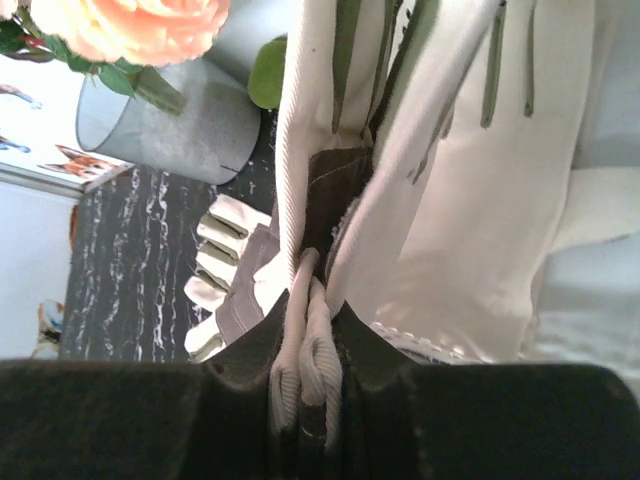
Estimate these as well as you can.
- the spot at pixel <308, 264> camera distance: 12.8 cm
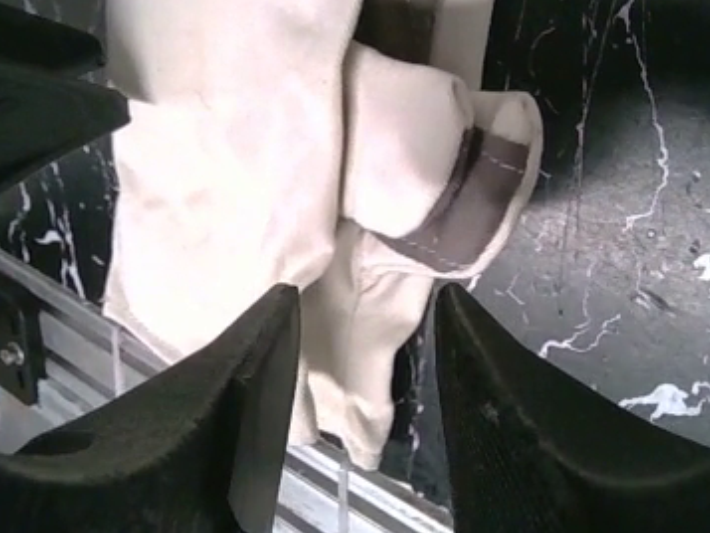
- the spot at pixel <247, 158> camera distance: 23.7 cm
